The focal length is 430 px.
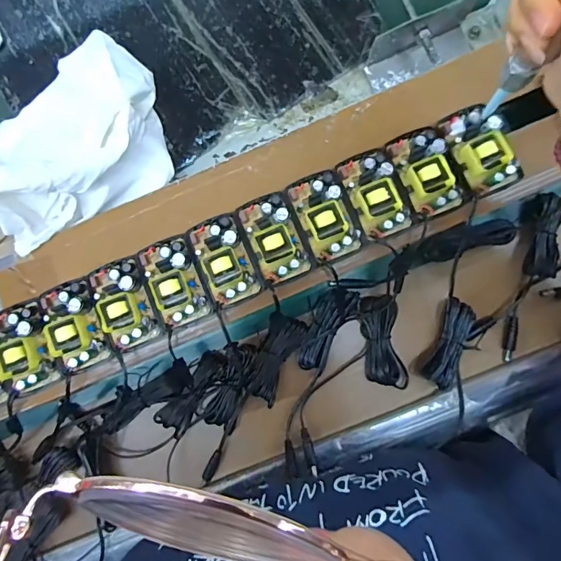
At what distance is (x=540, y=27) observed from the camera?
0.207 meters

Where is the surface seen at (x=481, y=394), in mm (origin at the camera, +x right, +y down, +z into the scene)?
(165, 92, 378)

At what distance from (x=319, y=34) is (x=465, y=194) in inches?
8.11

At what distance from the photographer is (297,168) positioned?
346mm

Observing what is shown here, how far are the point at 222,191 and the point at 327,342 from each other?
0.505 feet

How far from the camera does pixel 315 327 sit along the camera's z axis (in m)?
0.380

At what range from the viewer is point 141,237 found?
33.7cm

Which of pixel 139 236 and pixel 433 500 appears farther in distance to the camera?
pixel 139 236

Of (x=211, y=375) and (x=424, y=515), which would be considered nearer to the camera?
(x=424, y=515)

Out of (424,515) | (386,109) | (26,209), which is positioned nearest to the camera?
(424,515)

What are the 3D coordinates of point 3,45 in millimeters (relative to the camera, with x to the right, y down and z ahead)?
(-274, -232, 389)

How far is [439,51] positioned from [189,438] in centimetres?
42.2

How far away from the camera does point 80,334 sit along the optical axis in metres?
0.314

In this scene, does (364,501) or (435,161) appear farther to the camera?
(435,161)

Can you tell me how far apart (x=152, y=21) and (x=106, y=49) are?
80mm

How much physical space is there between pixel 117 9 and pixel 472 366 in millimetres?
473

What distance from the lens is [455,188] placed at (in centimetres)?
32.6

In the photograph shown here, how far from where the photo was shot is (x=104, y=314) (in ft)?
1.030

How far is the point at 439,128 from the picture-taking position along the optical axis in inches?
13.34

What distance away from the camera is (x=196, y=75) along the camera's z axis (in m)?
0.394

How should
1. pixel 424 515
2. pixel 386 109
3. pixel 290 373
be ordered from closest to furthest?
pixel 424 515 < pixel 386 109 < pixel 290 373

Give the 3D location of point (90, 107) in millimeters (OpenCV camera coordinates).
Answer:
(-155, -141, 330)

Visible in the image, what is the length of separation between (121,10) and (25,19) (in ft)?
0.320
